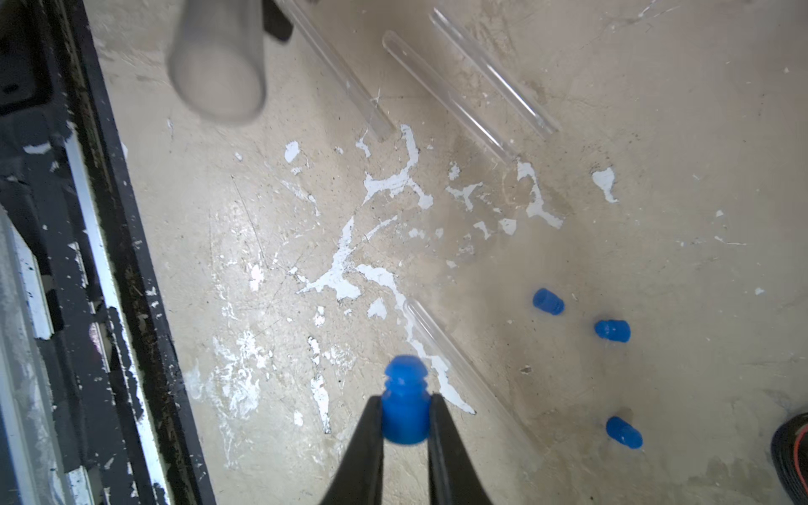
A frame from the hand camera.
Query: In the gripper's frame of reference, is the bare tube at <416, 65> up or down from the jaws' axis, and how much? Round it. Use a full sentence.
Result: In the wrist camera image, the vertical offset of the bare tube at <416, 65> from the gripper's pointing line is 11 centimetres up.
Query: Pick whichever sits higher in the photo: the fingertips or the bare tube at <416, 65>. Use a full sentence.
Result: In the photo, the bare tube at <416, 65> appears higher than the fingertips.
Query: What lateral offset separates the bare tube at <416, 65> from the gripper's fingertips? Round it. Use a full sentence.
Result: Compared with the fingertips, the bare tube at <416, 65> sits off to the side by 1 centimetre right.
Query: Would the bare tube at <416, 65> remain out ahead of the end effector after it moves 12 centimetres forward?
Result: yep
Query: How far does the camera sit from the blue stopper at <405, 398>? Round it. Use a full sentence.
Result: From where the picture was taken, the blue stopper at <405, 398> is about 8 centimetres away.
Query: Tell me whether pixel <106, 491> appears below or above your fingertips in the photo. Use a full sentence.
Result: In the photo, pixel <106, 491> is below the fingertips.
